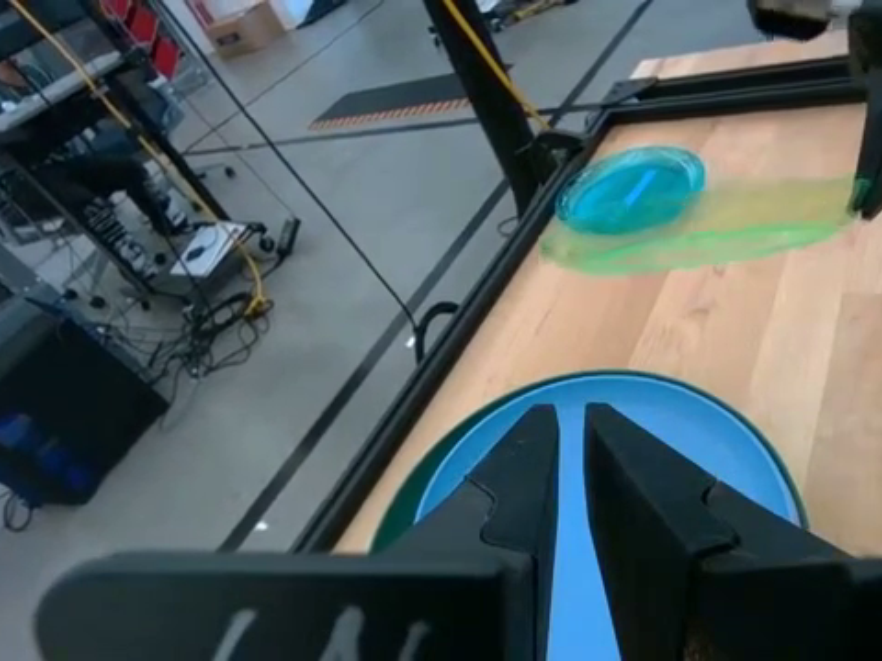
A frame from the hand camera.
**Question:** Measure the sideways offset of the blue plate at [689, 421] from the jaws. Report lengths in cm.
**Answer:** 9.1 centimeters right

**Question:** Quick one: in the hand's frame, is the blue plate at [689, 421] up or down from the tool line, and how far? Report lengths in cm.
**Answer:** 10.8 centimeters down

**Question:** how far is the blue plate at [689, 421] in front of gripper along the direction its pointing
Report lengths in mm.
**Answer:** about 212 millimeters

